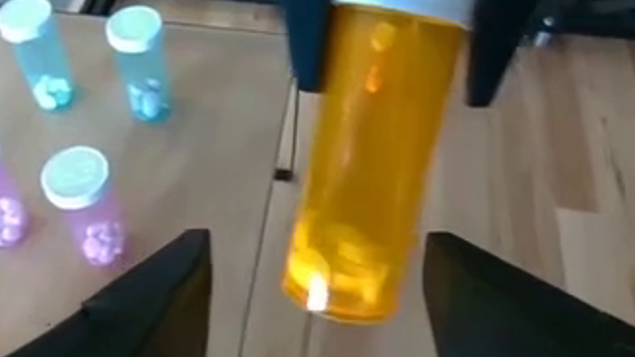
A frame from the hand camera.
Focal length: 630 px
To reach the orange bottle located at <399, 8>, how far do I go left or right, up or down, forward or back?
That's 0.5 inches to the right, 1.6 inches up and 0.6 inches forward.

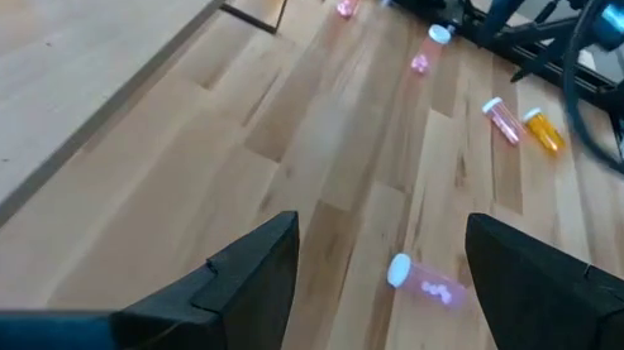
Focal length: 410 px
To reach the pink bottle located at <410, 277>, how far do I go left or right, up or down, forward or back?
That's 1.5 inches to the right, 6.2 inches down and 7.9 inches forward.

